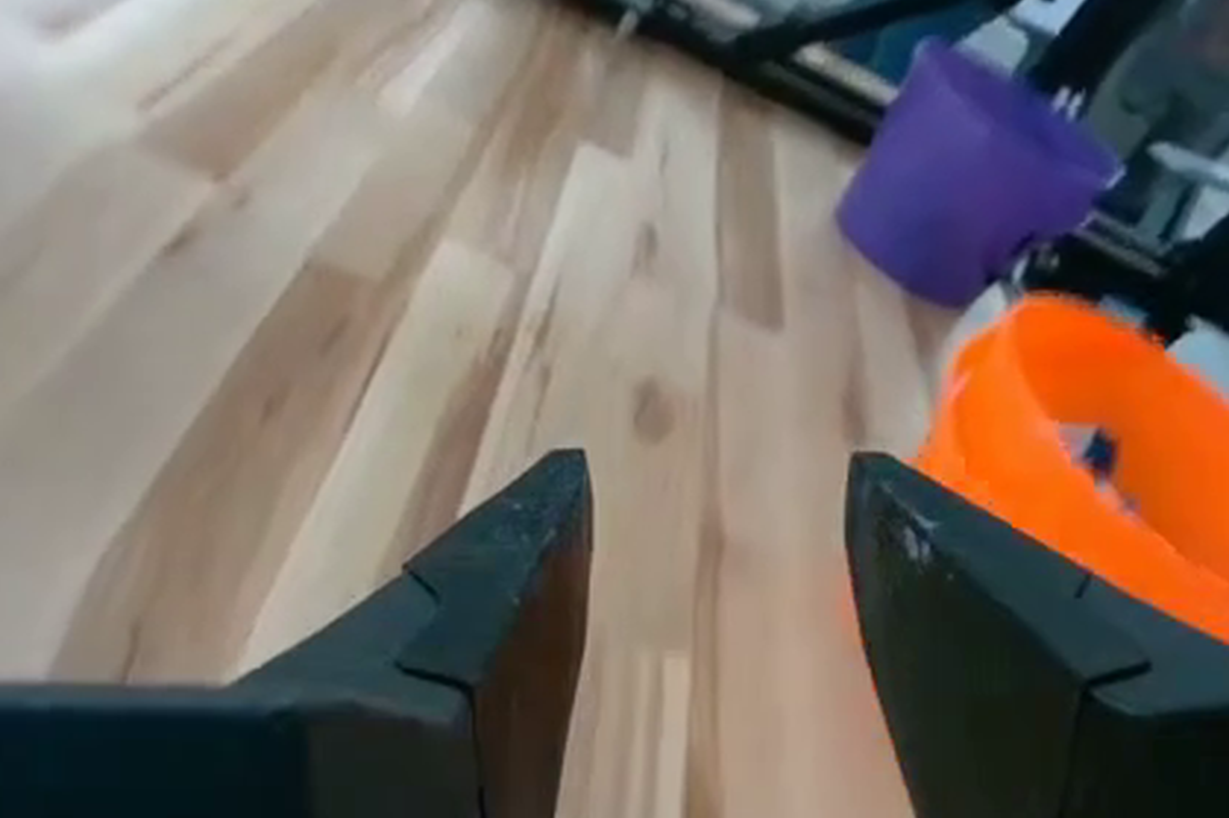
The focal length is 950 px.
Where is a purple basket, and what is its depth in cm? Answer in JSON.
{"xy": [966, 168], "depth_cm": 54.2}
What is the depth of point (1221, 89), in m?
2.224
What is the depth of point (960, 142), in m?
0.538
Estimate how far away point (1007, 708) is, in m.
0.070
